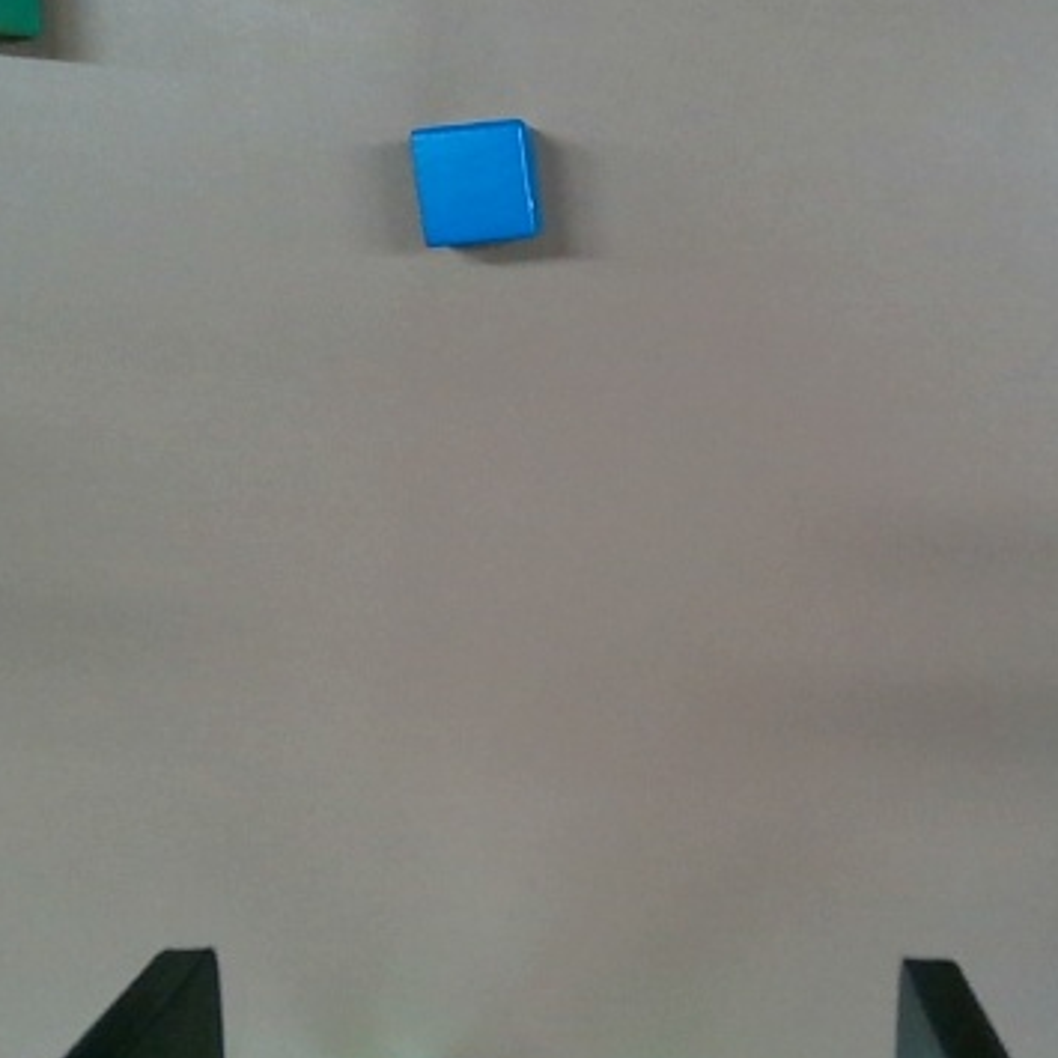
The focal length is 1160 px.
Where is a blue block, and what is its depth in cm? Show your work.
Location: (478, 189)
Endpoints: (470, 122), (484, 243)
Size in the image = sqrt((484 - 470)**2 + (243 - 122)**2) = 122 px
Actual size ~ 5.1 cm
Distance from the camera = focal length * actual size / size in the image = 1160 * 5.1 / 122 = 48.5 cm
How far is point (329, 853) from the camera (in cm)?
65.2
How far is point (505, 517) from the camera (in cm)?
59.4
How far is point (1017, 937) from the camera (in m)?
0.677
